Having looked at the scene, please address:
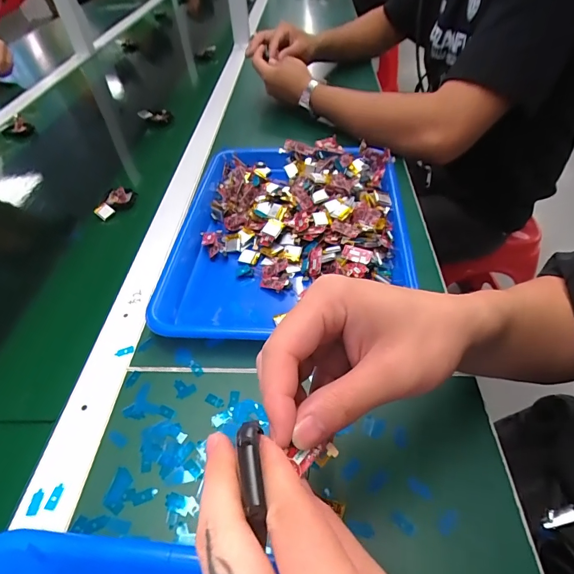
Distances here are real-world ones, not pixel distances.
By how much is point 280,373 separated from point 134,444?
0.184m

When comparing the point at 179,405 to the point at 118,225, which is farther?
the point at 118,225

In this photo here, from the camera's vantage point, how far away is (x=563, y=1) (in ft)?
1.545

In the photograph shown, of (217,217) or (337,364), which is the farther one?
(217,217)

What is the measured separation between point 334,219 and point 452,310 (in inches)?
8.88

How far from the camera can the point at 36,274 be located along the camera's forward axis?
3.787 feet

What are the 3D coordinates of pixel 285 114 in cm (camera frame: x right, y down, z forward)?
(-0.3, -32.0, 71.4)

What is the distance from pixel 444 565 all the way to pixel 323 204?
0.337 metres

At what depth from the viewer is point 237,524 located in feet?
0.435

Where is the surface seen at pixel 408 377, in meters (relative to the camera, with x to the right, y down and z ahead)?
(0.058, 0.044, 0.186)

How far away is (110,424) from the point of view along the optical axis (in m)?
0.310

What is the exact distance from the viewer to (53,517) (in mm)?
263

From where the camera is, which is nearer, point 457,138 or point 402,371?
point 402,371

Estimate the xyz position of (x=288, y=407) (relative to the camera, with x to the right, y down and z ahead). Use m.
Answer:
(0.001, 0.055, 0.176)

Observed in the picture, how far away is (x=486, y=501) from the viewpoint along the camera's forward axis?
0.842 ft

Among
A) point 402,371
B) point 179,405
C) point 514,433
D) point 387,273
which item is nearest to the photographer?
point 402,371

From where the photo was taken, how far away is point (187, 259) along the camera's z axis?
437mm

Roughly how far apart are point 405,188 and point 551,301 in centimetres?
29.7

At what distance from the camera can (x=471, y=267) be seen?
2.835ft

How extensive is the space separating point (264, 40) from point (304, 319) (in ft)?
2.326

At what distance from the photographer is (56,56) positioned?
224.3 cm

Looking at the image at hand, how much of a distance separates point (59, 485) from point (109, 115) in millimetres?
1126

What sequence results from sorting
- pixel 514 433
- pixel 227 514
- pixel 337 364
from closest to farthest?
pixel 227 514, pixel 337 364, pixel 514 433
